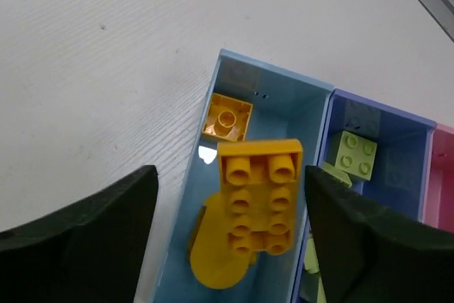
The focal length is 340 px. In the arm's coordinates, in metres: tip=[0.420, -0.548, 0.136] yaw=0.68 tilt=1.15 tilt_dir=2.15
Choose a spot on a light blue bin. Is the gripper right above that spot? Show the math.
Light blue bin: pixel (270, 101)
Going straight down, the gripper lands at: (228, 172)
Error right in the picture ≈ 0.045 m
Error up in the picture ≈ 0.065 m
Picture right, in the arm's axes = (cos(yaw), sin(yaw)) = (cos(0.68), sin(0.68)) = (0.778, 0.629)
Picture up, in the arm's axes = (-sin(yaw), cos(yaw)) = (-0.629, 0.778)
Move = error right · picture right + error up · picture up = 0.045 · (0.778, 0.629) + 0.065 · (-0.629, 0.778) = (-0.006, 0.079) m
Target = tip + move = (0.420, -0.548) + (-0.006, 0.079) = (0.414, -0.469) m
Length of the move = √((-0.006)² + 0.079²) = 0.079 m
Lined up (within 0.02 m)? 0.079 ≥ 0.02, so no
